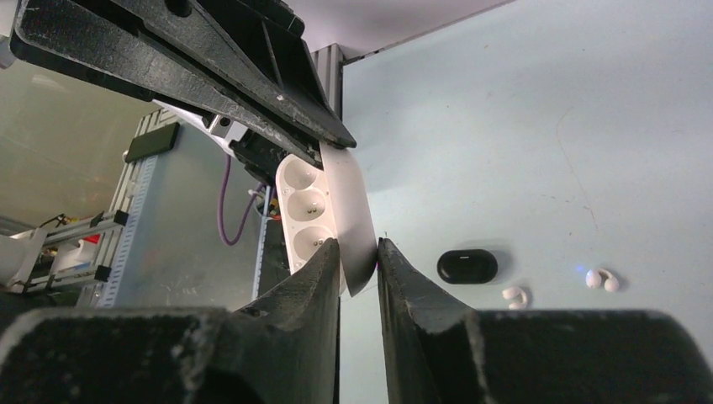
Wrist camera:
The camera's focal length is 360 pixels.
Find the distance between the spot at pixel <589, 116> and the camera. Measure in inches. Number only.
17.2
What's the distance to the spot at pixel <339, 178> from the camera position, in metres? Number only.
0.138
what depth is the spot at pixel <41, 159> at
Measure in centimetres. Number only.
133.0
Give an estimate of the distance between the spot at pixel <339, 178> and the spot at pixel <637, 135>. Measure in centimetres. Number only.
42.4
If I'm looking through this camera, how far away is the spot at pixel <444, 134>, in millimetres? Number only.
519
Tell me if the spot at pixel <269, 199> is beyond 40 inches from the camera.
Nope
